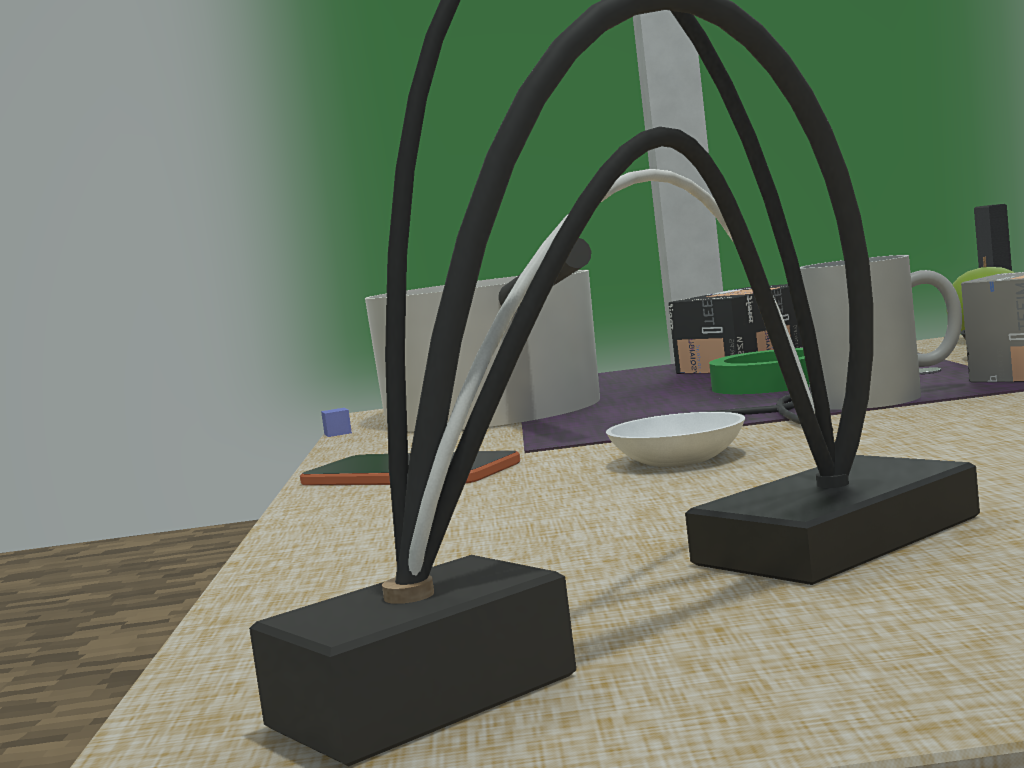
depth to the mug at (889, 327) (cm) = 89
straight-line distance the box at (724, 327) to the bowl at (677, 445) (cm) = 45
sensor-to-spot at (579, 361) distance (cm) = 107
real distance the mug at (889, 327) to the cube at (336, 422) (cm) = 48
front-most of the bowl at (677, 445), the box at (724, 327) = bowl
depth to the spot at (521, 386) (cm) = 104
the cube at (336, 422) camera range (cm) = 111
